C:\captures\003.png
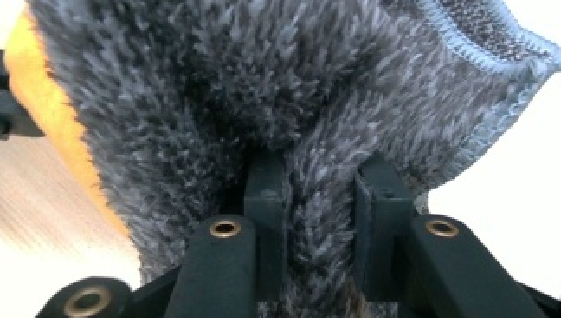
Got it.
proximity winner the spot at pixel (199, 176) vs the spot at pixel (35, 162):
the spot at pixel (199, 176)
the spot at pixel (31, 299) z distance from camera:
178 mm
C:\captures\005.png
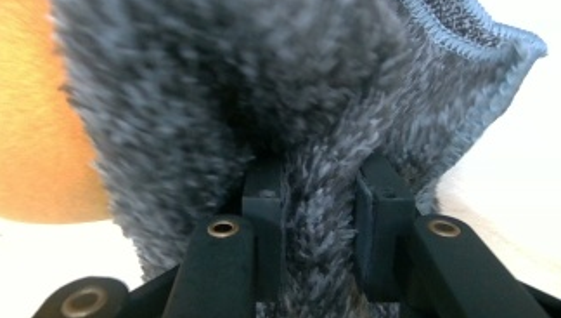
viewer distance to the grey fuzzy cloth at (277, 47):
76 mm
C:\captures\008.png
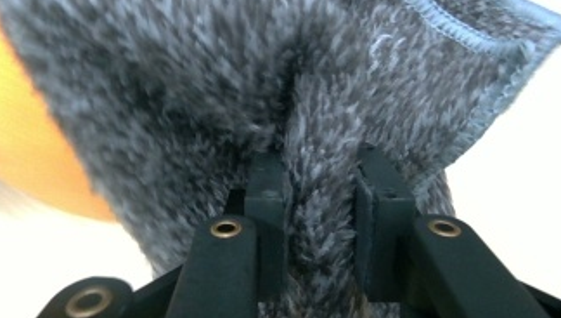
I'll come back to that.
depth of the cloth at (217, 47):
78 mm
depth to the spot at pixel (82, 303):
58 mm
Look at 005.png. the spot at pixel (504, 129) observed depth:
141 mm
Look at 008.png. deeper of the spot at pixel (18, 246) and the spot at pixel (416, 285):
the spot at pixel (18, 246)
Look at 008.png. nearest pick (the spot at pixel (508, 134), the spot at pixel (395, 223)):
the spot at pixel (395, 223)
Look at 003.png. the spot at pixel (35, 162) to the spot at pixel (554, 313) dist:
227 mm
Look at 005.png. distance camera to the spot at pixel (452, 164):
116 mm
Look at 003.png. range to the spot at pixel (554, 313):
62 mm
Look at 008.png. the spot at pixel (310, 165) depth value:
83 mm
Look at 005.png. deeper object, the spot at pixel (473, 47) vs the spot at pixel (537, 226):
the spot at pixel (537, 226)
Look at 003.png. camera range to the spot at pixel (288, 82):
80 mm
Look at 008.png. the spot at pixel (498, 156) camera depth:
183 mm
